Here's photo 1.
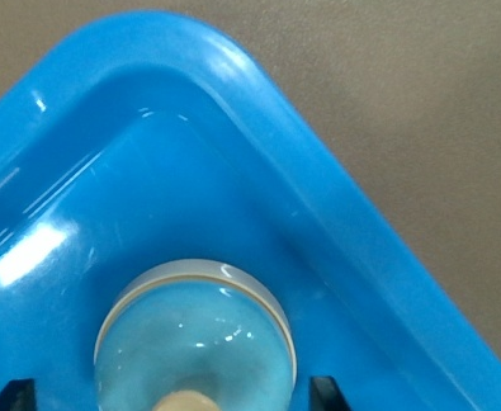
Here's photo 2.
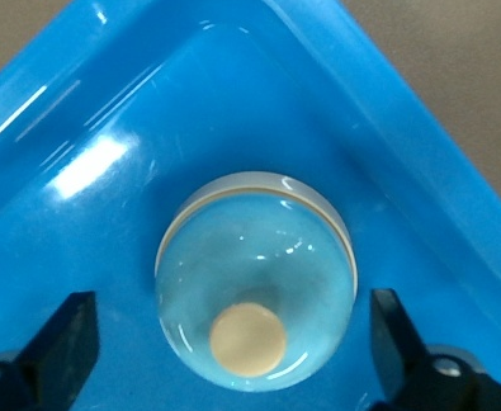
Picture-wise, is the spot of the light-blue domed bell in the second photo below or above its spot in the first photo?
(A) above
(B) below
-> (A)
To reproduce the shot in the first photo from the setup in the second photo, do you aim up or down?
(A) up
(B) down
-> (A)
